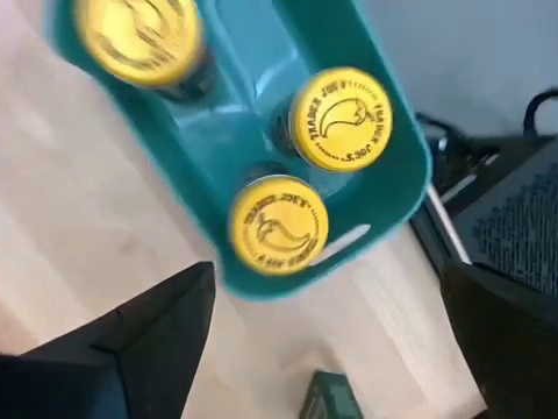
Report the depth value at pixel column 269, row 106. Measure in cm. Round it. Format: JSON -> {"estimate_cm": 28}
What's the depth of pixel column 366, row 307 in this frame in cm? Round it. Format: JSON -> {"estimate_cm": 32}
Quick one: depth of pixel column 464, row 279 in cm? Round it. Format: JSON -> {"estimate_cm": 9}
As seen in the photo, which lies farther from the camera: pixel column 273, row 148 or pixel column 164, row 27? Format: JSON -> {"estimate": "pixel column 273, row 148"}
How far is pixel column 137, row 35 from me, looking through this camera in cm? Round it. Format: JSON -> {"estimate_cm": 16}
